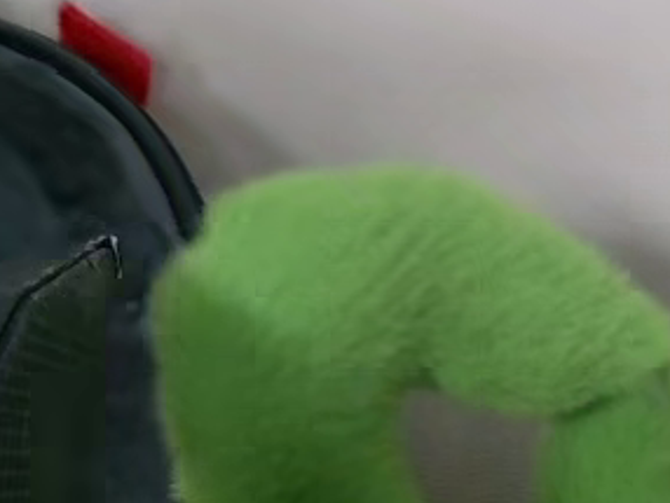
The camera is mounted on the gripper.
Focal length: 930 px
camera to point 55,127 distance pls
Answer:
Maybe 14.4 cm.
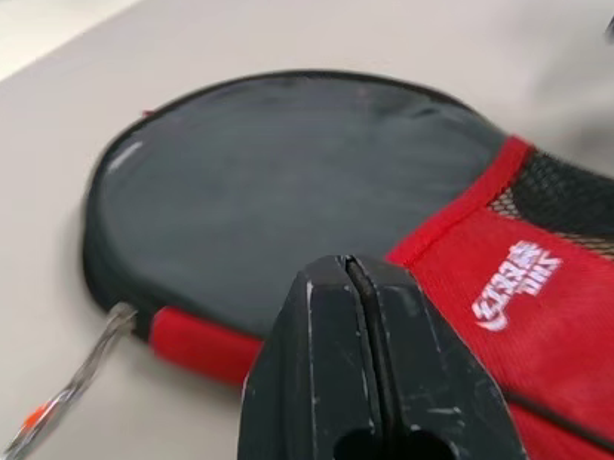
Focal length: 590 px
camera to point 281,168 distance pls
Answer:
Maybe 25.9 cm.
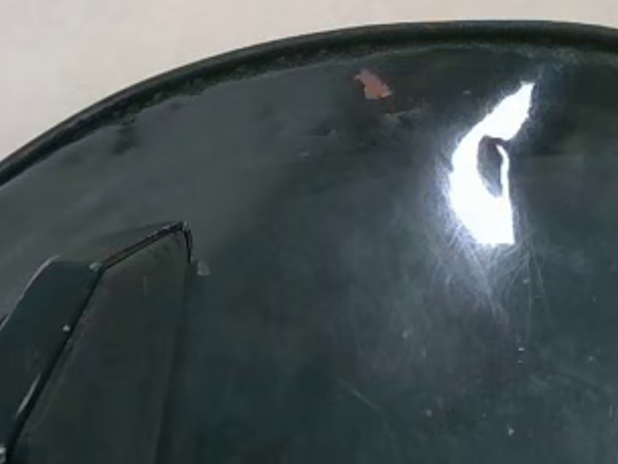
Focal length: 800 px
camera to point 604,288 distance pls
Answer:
Maybe 10.1 cm.
